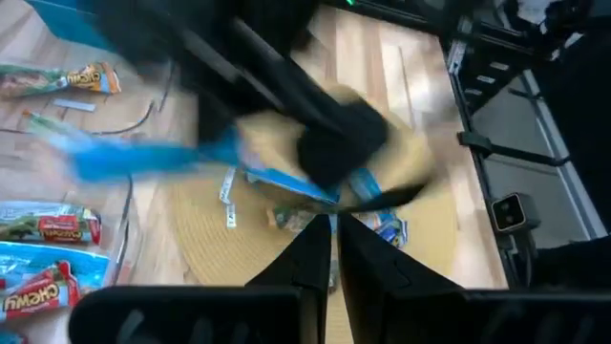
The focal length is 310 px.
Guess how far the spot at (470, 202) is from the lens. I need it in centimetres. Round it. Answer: 45 centimetres or so.
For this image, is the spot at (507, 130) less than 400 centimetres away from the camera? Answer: yes
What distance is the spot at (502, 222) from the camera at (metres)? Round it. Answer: About 0.42 metres.
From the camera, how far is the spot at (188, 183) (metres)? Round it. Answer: 0.36 metres from the camera.
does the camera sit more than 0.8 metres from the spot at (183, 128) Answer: no
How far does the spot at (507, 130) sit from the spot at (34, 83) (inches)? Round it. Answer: 90 inches
